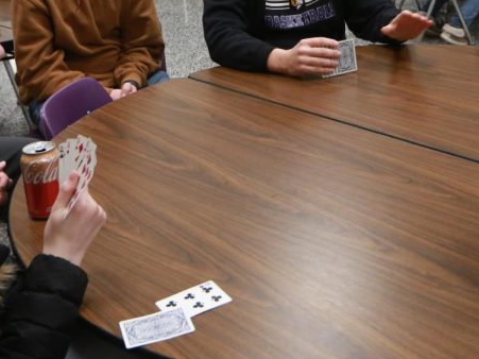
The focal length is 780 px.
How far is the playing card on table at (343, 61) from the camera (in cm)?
232.4
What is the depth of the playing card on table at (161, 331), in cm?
110.9
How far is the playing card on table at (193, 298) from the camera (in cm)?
116.9
